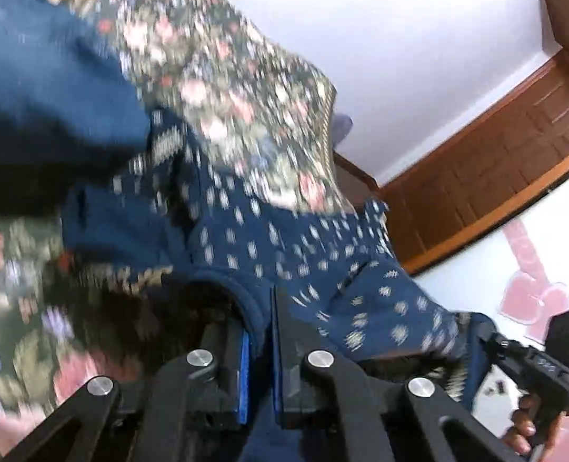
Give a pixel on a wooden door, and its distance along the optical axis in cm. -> (523, 149), 166.9 cm
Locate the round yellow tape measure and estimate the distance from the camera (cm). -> Not in frame.
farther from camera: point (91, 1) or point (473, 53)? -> Point (473, 53).
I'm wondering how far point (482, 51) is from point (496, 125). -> Approx. 53.4 cm.
